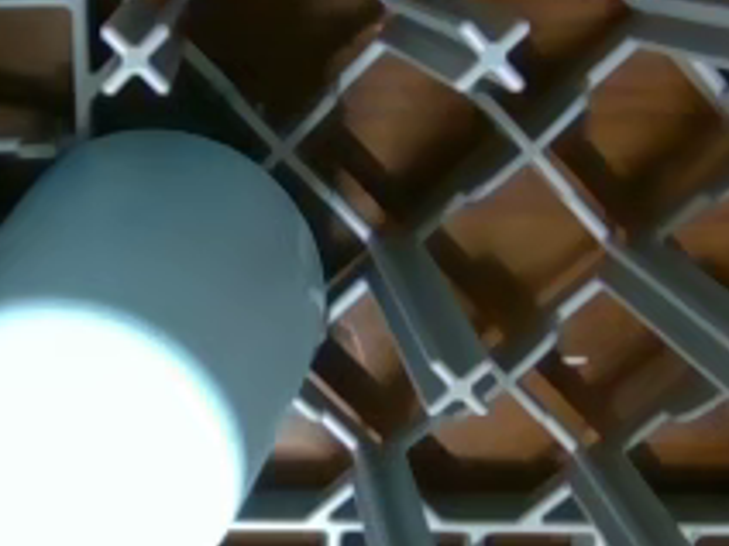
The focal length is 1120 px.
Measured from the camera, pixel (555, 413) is 0.281 meters away.
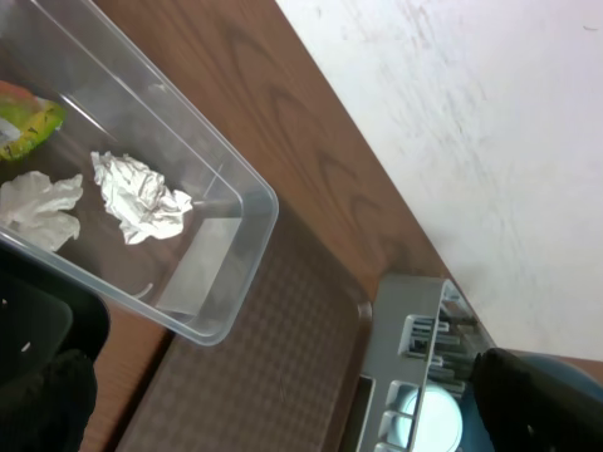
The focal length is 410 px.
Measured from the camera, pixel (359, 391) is 0.563 meters away.
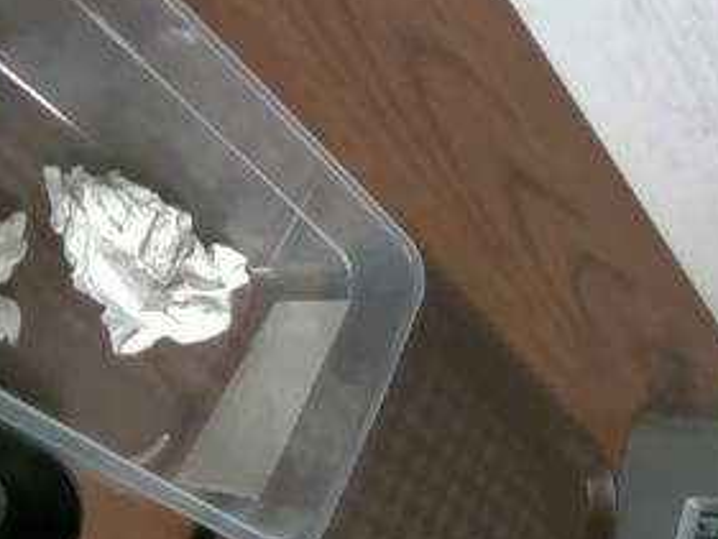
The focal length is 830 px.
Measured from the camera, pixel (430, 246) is 0.486 meters away.
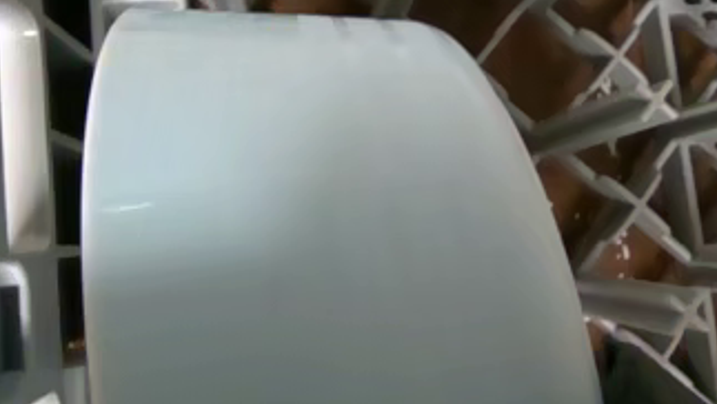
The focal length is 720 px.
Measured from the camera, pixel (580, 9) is 0.265 meters away.
